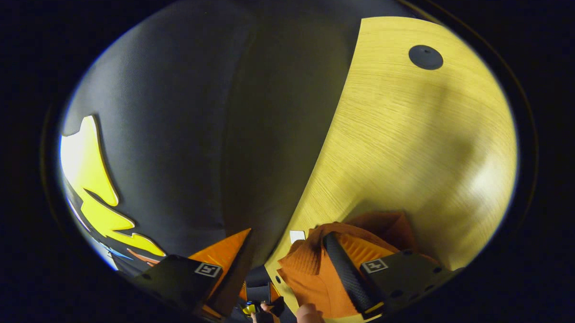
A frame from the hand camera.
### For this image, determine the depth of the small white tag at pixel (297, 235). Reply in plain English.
Around 13.9 inches.

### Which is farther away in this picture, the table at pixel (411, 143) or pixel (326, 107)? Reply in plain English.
The farther one is pixel (326, 107).

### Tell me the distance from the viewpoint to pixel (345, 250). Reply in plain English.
Around 3.5 inches.

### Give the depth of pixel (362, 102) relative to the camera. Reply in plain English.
Close to 8.0 inches.

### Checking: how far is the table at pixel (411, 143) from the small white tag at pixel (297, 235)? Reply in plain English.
Close to 13.7 inches.

